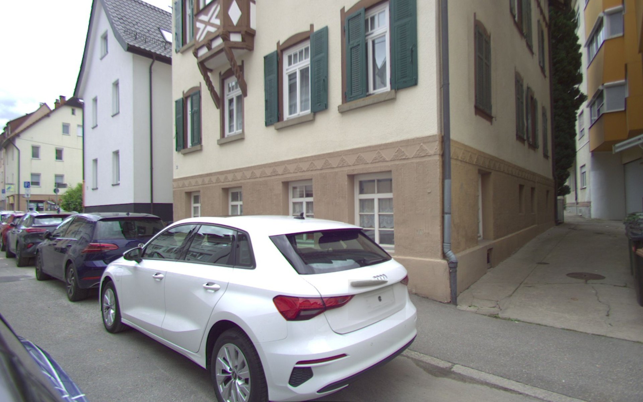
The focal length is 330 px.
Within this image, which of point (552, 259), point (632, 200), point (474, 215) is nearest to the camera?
point (474, 215)

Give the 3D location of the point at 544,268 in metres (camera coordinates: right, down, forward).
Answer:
(4.63, 1.36, 6.80)

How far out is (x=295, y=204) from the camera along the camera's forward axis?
25.4ft

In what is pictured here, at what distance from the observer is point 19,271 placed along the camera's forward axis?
26.7ft

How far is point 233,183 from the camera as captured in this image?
28.9 feet

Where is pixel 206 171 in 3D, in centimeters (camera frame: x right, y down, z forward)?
(-323, -82, 977)

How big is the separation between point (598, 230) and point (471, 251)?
29.8 feet

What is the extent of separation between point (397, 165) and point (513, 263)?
3.89 metres

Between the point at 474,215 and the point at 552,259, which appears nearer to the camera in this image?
the point at 474,215

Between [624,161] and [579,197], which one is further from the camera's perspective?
[579,197]

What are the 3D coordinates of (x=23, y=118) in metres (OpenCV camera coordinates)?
(-41.64, -11.23, 47.46)

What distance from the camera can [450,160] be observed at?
16.8 feet

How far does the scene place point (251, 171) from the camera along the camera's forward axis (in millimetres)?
8313

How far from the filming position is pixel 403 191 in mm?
5555

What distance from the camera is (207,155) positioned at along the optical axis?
9728 millimetres

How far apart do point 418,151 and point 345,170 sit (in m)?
1.50

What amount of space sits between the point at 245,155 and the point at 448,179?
203 inches

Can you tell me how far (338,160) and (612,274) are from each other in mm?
5355

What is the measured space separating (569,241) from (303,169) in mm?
8282

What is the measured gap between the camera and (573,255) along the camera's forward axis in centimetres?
783

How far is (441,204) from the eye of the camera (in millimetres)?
5137

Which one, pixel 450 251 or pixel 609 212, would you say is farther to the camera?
pixel 609 212

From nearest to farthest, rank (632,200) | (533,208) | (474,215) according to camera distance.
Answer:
(474,215) < (533,208) < (632,200)
